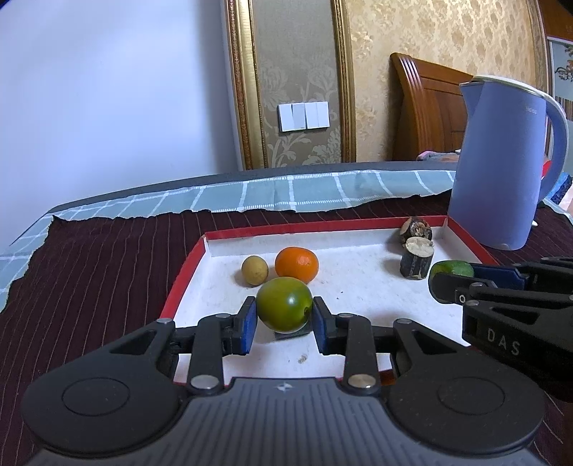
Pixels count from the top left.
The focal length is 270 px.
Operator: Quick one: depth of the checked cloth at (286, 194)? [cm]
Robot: 49 centimeters.
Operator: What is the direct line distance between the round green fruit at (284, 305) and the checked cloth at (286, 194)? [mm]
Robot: 368 millimeters.
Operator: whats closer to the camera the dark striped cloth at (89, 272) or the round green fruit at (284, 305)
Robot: The round green fruit.
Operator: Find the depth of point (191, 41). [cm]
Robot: 65 centimeters.
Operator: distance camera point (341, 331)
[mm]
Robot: 104 millimeters.
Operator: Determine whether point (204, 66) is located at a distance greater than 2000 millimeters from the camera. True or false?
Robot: False.
